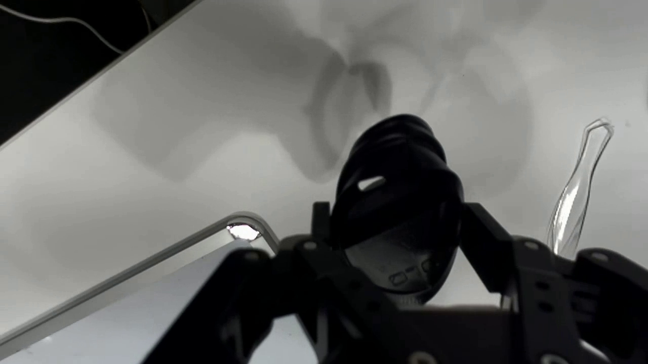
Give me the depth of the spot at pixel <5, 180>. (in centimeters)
Around 27.4 cm.

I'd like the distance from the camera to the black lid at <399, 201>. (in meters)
Around 0.147 m.

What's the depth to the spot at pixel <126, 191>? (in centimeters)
Around 28.2 cm.

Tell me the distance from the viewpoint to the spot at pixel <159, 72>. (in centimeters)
Around 25.1 cm.

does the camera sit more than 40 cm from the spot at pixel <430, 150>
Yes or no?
No.

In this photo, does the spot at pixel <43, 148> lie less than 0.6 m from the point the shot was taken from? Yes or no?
Yes.

